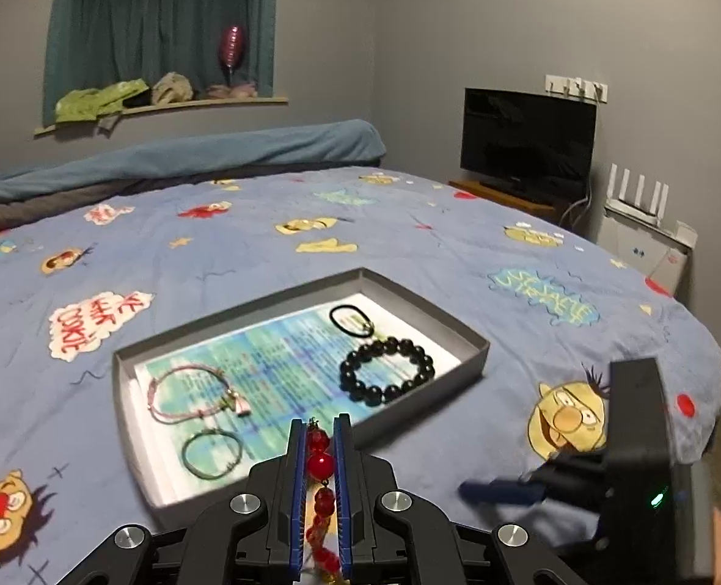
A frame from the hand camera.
- the point at 52,162 depth from viewpoint: 60.8 inches
- the TV at 530,139 observed depth: 57.9 inches
- farther item, the blue cartoon bedspread at 261,252 vs the grey tray at 469,341: The blue cartoon bedspread
- Euclidean the blue cartoon bedspread at 261,252–the grey tray at 469,341: 14.5 inches
- est. distance the point at 291,124 to the TV at 530,139: 61.7 inches
